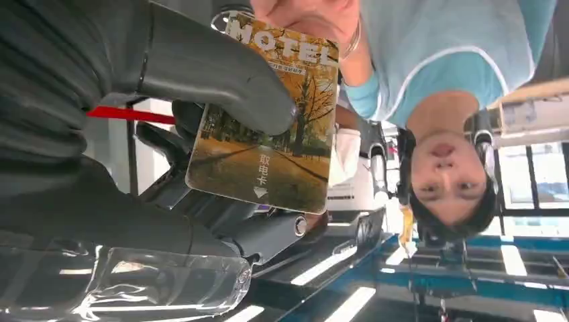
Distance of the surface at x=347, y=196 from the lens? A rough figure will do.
Estimated at 8.6 meters.
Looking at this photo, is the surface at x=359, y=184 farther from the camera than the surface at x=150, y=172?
yes
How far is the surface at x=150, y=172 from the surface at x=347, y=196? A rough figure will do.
It comes to 6.1 meters.
